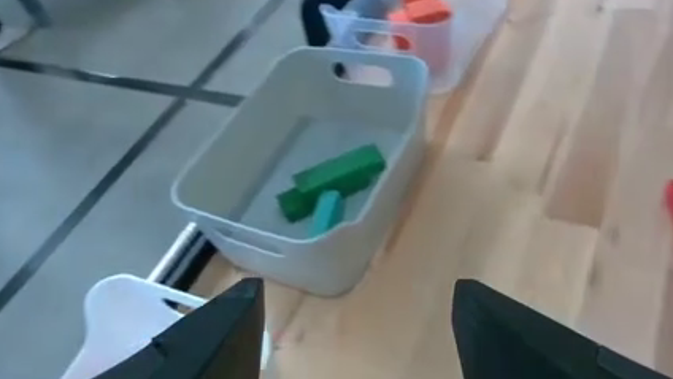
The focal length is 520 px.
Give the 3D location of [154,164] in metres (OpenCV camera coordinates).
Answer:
(-0.736, -0.101, 2.066)

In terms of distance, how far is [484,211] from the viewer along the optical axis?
404 mm

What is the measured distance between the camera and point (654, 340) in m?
0.311

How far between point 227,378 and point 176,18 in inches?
124.54

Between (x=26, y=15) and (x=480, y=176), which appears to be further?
(x=26, y=15)

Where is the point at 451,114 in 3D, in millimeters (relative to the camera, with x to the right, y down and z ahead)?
(107, -69, 488)

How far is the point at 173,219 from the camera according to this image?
1813 mm

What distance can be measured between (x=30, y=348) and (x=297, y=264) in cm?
158.9

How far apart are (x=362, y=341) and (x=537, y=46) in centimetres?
35.8

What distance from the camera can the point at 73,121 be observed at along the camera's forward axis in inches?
95.29

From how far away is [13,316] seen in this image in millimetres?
1661

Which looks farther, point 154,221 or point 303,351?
point 154,221

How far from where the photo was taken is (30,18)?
3355 mm

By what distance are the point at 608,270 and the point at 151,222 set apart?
5.615 ft

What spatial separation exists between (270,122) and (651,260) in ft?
1.029

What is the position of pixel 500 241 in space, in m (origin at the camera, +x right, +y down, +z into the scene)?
(0.121, 0.039, 0.381)

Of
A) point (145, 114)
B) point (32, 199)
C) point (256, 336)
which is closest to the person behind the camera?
point (256, 336)

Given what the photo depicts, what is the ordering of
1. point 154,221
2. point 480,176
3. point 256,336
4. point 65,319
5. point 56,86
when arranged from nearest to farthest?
point 256,336 → point 480,176 → point 65,319 → point 154,221 → point 56,86

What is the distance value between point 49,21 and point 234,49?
158.1 cm

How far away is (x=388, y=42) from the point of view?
0.480m

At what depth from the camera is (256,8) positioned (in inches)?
110.32

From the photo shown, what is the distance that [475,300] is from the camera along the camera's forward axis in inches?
3.75

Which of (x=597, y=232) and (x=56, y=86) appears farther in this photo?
(x=56, y=86)
